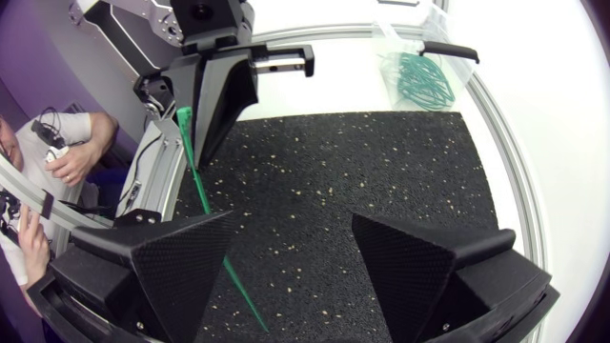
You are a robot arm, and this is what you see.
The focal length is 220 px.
From where this photo was taken, how far away is the surface at column 372, row 171? Roughly is fine. -> 337mm
Which has the larger distance to the camera, the surface at column 403, row 60 or the surface at column 470, row 125? -> The surface at column 470, row 125
Does the camera see the surface at column 321, row 127 at a greater distance than the surface at column 294, row 320? Write 1 for yes and 0 for no. -> 1
How far off is the surface at column 201, row 297 from whoever took this picture? Roughly is fine. -> 67mm
The surface at column 408, row 70: less than 600mm from camera? Write 1 for yes and 0 for no. -> 1
